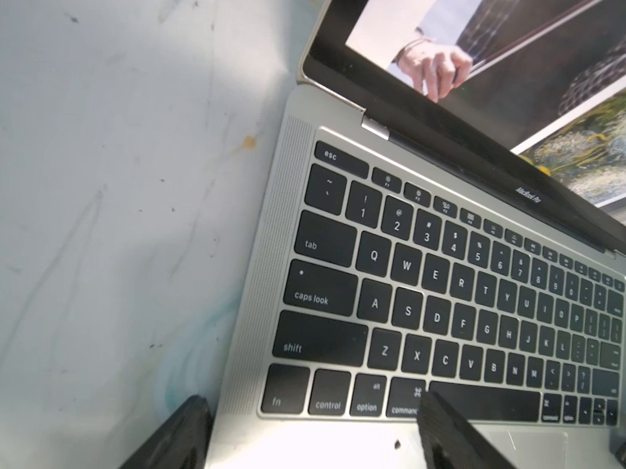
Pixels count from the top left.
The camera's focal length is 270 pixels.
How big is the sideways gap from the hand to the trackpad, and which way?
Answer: right 5.0 inches
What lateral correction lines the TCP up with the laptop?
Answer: right 3.2 inches
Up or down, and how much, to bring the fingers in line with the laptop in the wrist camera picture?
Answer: up 1.5 inches
